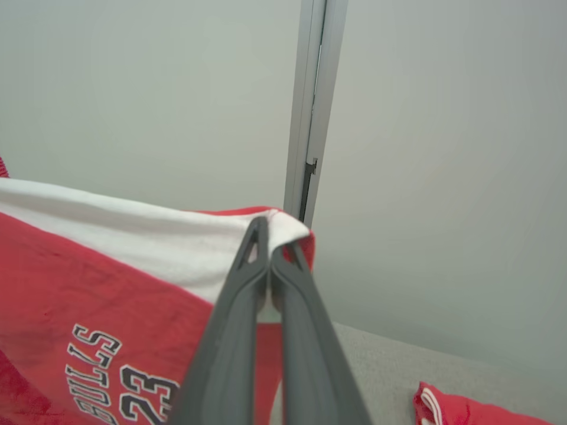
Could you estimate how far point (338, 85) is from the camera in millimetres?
477

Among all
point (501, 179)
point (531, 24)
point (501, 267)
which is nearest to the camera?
point (531, 24)

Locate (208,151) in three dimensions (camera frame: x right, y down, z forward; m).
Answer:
(-0.155, -0.126, 0.596)

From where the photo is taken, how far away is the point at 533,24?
1.220 ft

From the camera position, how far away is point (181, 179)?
2.130 ft

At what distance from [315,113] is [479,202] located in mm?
317

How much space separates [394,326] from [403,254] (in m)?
0.202

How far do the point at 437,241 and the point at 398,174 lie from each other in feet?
0.503

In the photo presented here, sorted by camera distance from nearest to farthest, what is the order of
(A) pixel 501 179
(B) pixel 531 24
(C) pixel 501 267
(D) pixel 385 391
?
1. (D) pixel 385 391
2. (B) pixel 531 24
3. (A) pixel 501 179
4. (C) pixel 501 267

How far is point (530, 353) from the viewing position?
59.9 cm

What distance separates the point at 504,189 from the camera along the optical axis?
1.565 feet

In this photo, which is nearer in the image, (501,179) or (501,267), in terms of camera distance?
(501,179)

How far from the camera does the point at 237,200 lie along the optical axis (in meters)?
0.631

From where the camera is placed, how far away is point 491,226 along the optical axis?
0.510 meters

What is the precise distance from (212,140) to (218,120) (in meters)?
0.043

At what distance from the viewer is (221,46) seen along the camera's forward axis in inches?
19.52

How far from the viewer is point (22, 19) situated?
57.6cm

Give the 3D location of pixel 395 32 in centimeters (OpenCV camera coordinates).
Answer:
(16.3, -26.3, 42.2)

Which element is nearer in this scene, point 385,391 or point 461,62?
point 385,391

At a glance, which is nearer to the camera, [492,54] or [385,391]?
[385,391]

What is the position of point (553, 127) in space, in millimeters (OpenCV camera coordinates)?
(392, -124, 418)

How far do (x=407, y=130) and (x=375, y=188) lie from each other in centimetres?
11.3

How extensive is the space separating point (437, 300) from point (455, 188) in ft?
0.828
